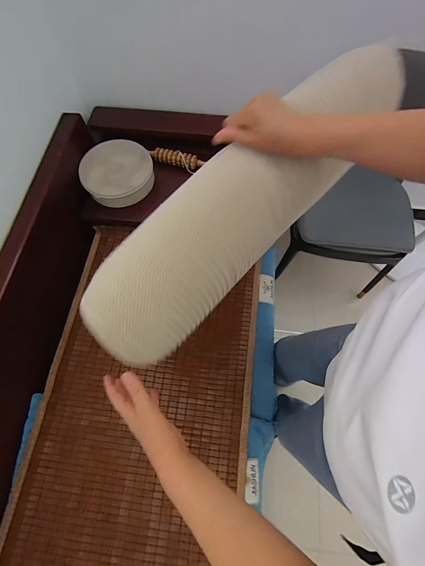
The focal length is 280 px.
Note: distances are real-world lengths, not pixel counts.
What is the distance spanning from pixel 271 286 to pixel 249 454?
23.77 inches

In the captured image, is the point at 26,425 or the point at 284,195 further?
the point at 26,425

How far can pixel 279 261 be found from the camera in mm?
1239

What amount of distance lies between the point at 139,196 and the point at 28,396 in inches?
37.27

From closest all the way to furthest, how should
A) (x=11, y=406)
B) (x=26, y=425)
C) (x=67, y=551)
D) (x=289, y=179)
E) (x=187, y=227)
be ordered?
(x=187, y=227) → (x=289, y=179) → (x=67, y=551) → (x=26, y=425) → (x=11, y=406)

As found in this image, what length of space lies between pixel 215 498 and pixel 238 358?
26.72 inches

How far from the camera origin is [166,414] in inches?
36.35

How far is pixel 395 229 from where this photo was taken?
42.42 inches

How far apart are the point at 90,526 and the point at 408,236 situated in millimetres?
1475

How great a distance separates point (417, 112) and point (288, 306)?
63.99 inches

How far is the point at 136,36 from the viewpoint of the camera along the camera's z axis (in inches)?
43.60

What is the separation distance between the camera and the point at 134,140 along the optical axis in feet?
4.07

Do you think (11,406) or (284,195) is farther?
(11,406)

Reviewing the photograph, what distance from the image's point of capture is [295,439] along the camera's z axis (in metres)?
0.86

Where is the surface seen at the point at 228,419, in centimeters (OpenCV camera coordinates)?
(5.2, 45.1, 90.9)

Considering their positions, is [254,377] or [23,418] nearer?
[254,377]

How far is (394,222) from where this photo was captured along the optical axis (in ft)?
3.49

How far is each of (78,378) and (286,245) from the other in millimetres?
943

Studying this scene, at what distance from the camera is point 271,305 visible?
110.1cm

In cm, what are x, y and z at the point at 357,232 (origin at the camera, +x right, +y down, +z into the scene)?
(58.0, -20.2, 110.1)

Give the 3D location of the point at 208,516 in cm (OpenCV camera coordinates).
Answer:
(-0.4, 25.4, 29.9)

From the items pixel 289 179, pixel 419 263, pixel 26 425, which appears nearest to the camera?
pixel 289 179

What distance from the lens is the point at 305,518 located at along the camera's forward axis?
3.955 feet
